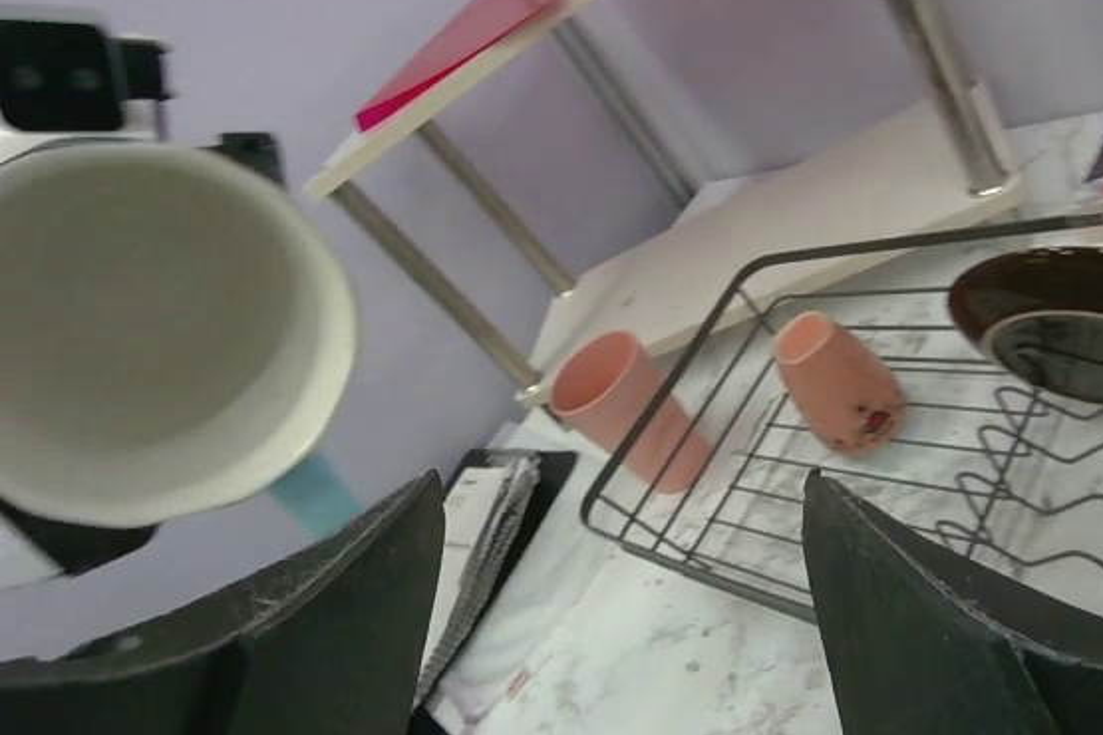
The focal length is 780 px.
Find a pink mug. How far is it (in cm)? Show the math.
Position in the image: (845, 394)
Edge pixels: (781, 331), (889, 439)
Span in the image = √((889 − 781)² + (439 − 331)²) = 153 px
Physical span ≈ 10.4 cm
Depth = focal length × physical span ÷ span in the image = 780 × 10.4 ÷ 153 = 53.0 cm
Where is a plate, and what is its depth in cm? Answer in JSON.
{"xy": [1098, 324], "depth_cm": 36.6}
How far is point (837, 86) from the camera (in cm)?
79.7
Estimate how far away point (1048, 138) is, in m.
0.67
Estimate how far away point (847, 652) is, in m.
0.12
